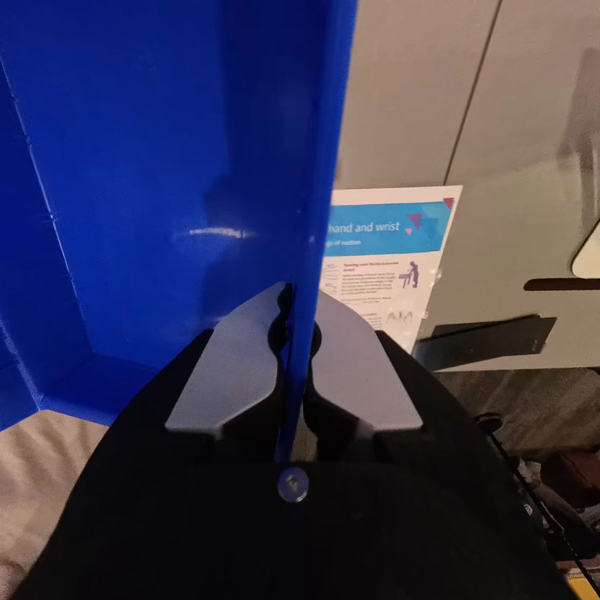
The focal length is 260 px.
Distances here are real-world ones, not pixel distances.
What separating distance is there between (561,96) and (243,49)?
0.956 feet

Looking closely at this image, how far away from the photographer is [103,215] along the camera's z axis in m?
0.166

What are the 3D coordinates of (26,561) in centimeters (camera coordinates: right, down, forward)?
(-38.0, 36.4, 35.6)

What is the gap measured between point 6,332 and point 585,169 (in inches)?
20.22

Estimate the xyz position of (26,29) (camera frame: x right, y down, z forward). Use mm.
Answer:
(-131, -130, 125)

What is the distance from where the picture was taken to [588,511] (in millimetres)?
2191

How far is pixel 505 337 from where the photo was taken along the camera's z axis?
398 millimetres

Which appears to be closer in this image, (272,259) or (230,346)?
(230,346)

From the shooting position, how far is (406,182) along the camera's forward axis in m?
0.239

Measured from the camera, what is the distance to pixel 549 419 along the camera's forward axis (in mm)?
1840

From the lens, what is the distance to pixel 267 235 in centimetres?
16.2

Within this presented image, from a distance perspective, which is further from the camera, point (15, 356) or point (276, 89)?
point (15, 356)

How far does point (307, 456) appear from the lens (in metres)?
1.626

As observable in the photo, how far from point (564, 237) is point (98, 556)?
46.0 centimetres

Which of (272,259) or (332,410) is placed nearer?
(332,410)

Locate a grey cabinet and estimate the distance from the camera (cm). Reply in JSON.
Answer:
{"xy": [491, 108], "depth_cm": 23.5}

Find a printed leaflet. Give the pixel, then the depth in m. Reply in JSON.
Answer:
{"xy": [387, 260], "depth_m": 0.279}

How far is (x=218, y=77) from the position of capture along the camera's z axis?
5.03 inches

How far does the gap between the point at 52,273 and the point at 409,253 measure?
30.4 cm

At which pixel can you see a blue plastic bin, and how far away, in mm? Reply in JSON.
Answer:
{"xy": [137, 159], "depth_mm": 149}
